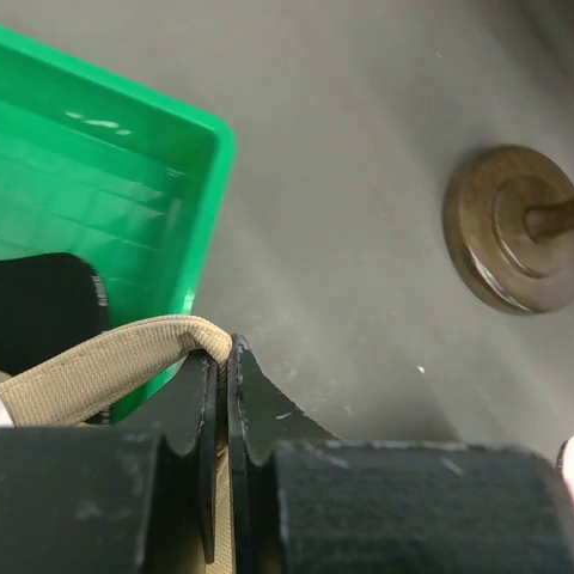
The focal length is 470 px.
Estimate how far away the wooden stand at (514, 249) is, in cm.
43.0
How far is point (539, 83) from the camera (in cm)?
47.0
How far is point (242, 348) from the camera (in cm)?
13.2
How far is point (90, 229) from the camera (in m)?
0.306
